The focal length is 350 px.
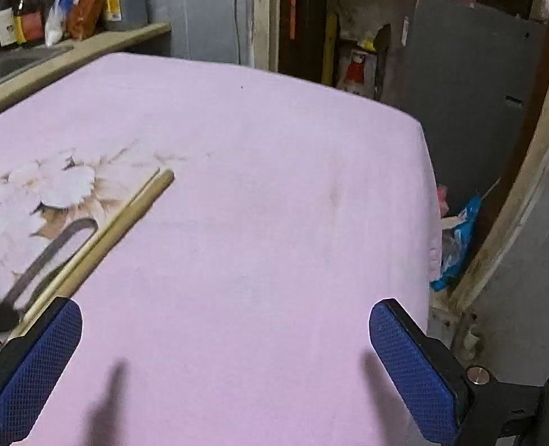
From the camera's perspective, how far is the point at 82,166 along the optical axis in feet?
0.799

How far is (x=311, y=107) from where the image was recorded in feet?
1.114

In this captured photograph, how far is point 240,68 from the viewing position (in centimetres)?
40.6

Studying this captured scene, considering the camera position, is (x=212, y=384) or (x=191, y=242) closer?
(x=212, y=384)

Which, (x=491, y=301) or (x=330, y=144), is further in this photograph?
(x=491, y=301)

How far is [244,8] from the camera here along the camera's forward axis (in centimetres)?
65.2

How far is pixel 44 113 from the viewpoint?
321 mm

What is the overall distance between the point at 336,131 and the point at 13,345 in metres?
0.294

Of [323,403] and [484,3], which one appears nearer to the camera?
[323,403]

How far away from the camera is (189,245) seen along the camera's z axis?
195 mm

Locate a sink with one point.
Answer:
(0, 73)

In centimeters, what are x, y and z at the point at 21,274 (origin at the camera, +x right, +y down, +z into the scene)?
(-14.8, 3.4, 16.4)

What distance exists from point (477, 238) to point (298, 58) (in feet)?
2.667

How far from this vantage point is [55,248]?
18.4cm

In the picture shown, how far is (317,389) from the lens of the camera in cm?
13.6

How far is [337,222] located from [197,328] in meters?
0.109

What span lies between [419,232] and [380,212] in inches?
1.21

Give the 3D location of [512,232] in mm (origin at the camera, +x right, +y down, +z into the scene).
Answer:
(645, 36, 767)
